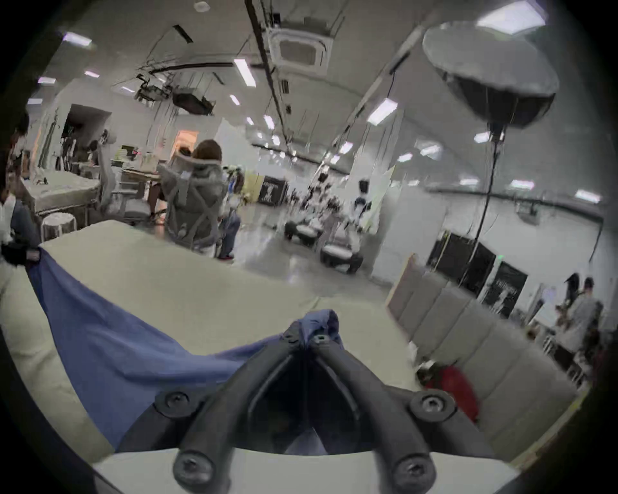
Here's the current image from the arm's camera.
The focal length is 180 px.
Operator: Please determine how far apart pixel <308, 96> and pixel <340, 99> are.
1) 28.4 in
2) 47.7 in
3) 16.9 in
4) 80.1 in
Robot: 2
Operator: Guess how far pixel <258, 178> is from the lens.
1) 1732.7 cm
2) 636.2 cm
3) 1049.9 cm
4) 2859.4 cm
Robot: 2
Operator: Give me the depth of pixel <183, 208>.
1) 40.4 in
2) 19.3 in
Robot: 1
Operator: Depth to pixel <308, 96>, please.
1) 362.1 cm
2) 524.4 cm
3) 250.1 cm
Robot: 2
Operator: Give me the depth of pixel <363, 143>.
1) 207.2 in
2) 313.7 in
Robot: 1
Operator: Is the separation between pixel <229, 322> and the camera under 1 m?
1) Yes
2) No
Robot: 1
